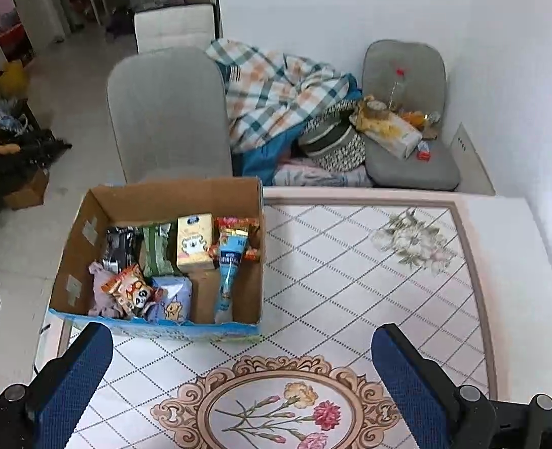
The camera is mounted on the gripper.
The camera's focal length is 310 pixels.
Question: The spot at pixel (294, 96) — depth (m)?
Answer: 1.047 m or so.

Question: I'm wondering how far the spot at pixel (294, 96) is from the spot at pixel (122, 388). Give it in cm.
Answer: The distance is about 101.0 cm.

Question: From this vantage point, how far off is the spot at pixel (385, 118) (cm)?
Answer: Maybe 109.3 cm.

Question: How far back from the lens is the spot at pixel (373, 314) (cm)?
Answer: Close to 49.5 cm.

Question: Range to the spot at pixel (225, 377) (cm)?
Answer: It's roughly 43.4 cm from the lens.

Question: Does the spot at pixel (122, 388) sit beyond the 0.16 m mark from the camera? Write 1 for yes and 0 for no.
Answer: 1

